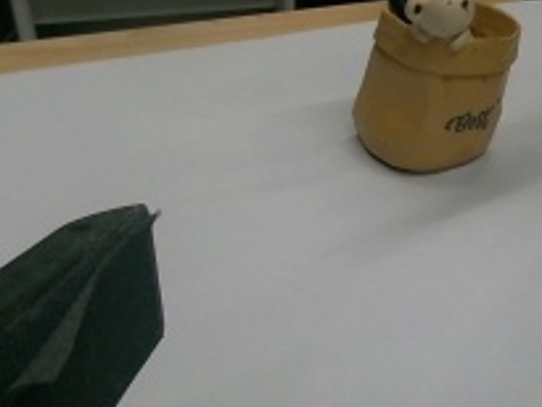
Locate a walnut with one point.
I'd need a view that shows the walnut, and this one doesn't.
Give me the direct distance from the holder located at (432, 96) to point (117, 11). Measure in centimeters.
The Euclidean distance from the holder located at (432, 96) to point (117, 11) measures 157.8 cm.
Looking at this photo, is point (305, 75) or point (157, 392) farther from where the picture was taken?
Of point (305, 75) and point (157, 392), the more remote from the camera is point (305, 75).
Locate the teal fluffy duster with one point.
This photo doesn't show any teal fluffy duster.
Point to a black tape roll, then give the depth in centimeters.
This photo doesn't show any black tape roll.
